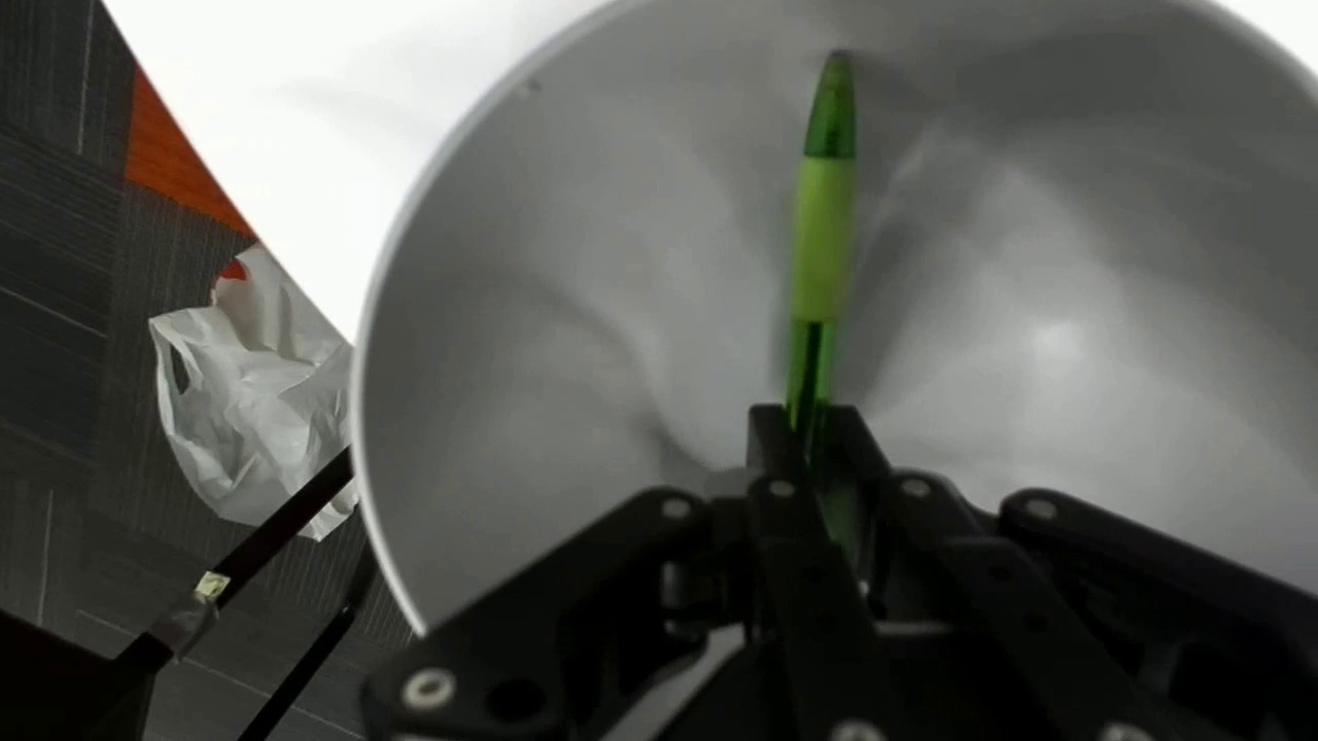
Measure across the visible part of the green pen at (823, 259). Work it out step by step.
Physical size ≈ 1.1 cm
Endpoints: (791, 256), (848, 262)
Size in the image = √((848 − 791)² + (262 − 256)²) = 57 px
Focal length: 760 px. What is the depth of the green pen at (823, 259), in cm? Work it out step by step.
Distance from the camera = focal length × physical size ÷ size in the image = 760 × 1.1 ÷ 57 = 14.7 cm
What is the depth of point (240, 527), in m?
1.244
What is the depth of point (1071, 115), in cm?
13.9
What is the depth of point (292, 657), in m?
1.315
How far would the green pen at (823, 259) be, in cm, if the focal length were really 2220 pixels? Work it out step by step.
Distance from the camera = focal length × physical size ÷ size in the image = 2220 × 1.1 ÷ 57 = 42.8 cm
